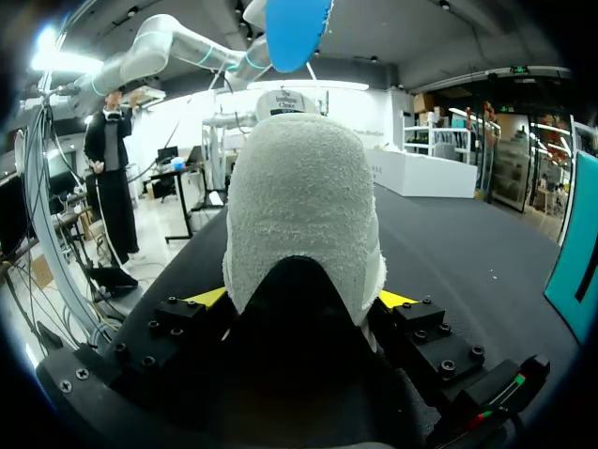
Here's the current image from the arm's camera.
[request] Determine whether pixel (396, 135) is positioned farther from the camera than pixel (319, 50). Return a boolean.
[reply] True
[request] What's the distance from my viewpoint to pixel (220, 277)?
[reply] Depth: 0.17 meters.
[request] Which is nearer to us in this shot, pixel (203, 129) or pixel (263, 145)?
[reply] Pretty sure it's pixel (263, 145).
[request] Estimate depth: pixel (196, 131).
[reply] Around 4.12 meters.
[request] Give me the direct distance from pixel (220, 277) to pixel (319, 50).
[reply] They're about 5.09 meters apart.
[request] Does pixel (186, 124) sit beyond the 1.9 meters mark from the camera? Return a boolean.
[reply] True
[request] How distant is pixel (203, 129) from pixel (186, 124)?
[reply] 3.33 meters or so.
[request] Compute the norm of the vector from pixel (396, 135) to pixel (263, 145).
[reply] About 5.46 meters, straight-line.
